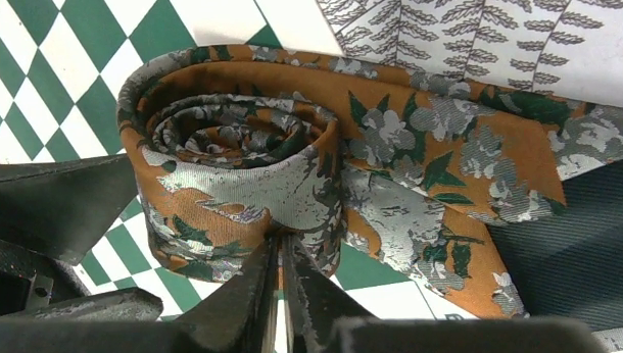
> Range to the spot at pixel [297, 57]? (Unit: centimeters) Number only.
15.4
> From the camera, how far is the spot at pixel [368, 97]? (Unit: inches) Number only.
5.5
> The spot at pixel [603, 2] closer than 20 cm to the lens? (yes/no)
Yes.
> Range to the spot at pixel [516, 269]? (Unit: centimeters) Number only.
13.8
